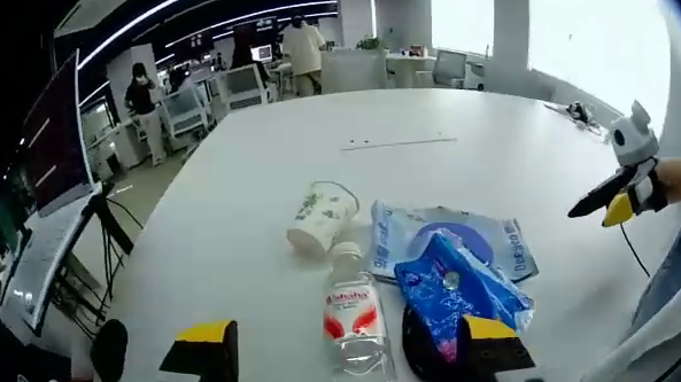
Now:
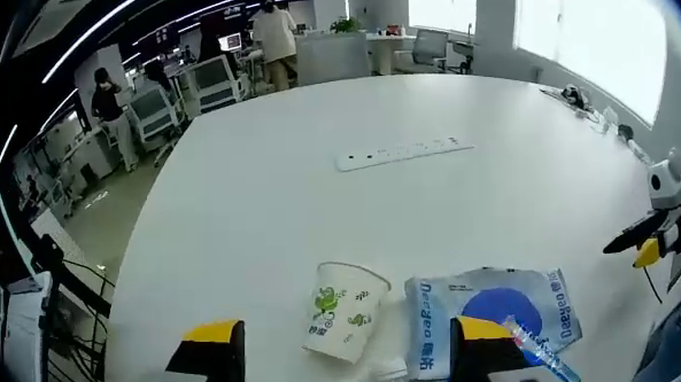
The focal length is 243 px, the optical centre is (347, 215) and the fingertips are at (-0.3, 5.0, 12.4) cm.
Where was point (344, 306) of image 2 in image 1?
[320, 204]
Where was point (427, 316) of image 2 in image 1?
[384, 228]
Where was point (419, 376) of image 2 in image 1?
[373, 271]
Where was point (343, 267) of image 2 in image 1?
[325, 183]
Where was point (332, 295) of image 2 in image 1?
[314, 197]
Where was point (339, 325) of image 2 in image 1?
[315, 214]
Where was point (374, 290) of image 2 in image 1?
[344, 199]
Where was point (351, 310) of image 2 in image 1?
[325, 207]
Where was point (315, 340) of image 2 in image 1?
[297, 223]
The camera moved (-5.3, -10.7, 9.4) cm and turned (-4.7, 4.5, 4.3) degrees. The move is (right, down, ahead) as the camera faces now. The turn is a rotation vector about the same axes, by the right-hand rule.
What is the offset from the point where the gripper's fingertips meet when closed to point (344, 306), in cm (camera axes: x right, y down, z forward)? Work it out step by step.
Match in image 1: (320, 204)
Lens distortion: small
With the camera's turn undone = (320, 204) rotated by (4.7, -4.5, -4.3) degrees = (299, 186)
Shift in y = 186 − 306 = -120 px
Pixels from centre = 186 − 215 = -29 px
Depth = (focal length × move down − pixels from centre × move ahead) ÷ shift = (243 × (-10.7) − (-29) × 9.4) ÷ (-120) = (-2600.1 − (-272.6)) ÷ (-120) = -2327.5 ÷ (-120) = 19.4 cm
Right of the camera ≈ -0.3 cm
Down from the camera ≈ 7.7 cm
Offset = (right, down, depth) − fingertips = (-0.3, 7.7, 19.4) − (-0.3, 5.0, 12.4) = (0.0, 2.7, 7.0) cm
If I closed now, would that point be between the fingertips? no
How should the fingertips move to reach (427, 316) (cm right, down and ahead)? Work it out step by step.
Match in image 1: (384, 228)
Lens distortion: too large to triangulate
Estimated depth ≈ 20.9 cm
Right of the camera ≈ 7.7 cm
Down from the camera ≈ 9.7 cm
Offset = (right, down, depth) − fingertips = (7.7, 9.7, 20.9) − (-0.3, 5.0, 12.4) = (8.0, 4.7, 8.5) cm
If I closed now, would that point be between the fingertips? no
